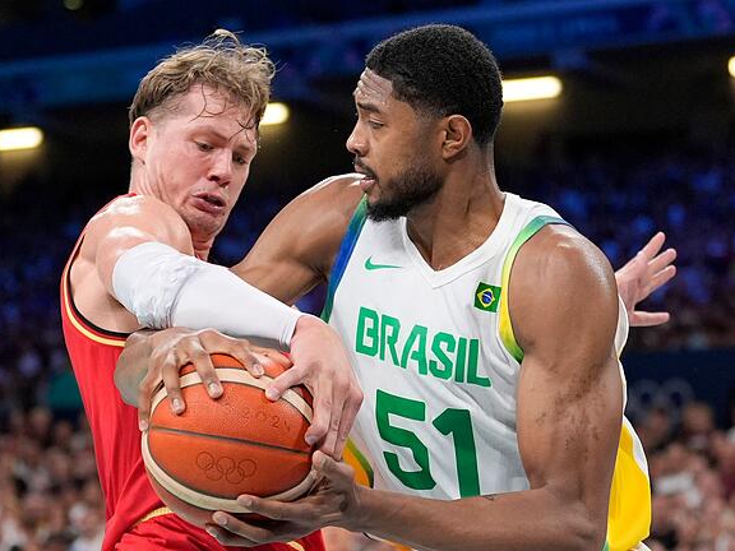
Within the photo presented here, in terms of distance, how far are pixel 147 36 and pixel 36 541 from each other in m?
9.24

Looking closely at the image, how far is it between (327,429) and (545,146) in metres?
15.4

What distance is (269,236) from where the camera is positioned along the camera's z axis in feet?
11.1

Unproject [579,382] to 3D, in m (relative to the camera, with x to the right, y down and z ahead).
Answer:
(0.46, 0.23, 2.78)

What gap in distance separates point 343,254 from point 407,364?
1.22 feet

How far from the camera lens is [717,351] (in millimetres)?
9892

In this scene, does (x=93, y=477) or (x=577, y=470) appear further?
(x=93, y=477)

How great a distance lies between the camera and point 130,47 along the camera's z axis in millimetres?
17004

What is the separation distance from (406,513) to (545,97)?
609 inches

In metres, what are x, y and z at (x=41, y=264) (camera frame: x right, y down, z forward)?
(-4.55, -0.15, 17.85)

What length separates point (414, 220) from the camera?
3.14 meters

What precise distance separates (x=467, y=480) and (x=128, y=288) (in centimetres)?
101

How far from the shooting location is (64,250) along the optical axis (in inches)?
710

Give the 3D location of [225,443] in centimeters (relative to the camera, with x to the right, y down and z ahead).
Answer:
(-26, 31, 232)

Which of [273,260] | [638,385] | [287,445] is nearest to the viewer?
[287,445]

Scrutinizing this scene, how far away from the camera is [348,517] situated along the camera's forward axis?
239 centimetres

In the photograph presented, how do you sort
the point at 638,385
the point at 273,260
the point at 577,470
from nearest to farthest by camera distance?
the point at 577,470 < the point at 273,260 < the point at 638,385

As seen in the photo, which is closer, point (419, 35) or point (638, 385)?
point (419, 35)

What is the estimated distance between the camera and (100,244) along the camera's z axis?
275 cm

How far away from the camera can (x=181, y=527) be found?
2872 mm

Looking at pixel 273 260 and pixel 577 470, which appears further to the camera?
pixel 273 260

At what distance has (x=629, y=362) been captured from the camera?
10344 mm

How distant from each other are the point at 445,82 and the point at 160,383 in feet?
3.46
